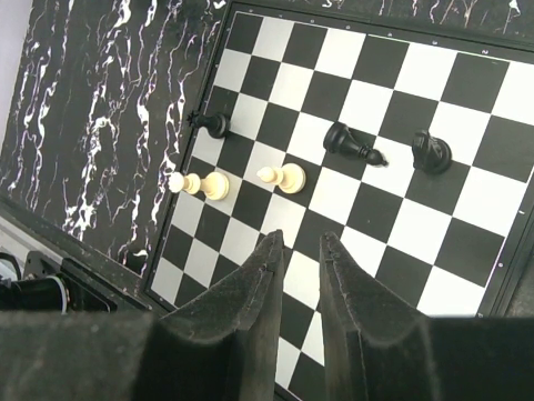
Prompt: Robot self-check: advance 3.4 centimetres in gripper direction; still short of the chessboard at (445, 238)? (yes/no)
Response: Yes.

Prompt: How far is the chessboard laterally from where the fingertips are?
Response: Right by 9.6 centimetres.

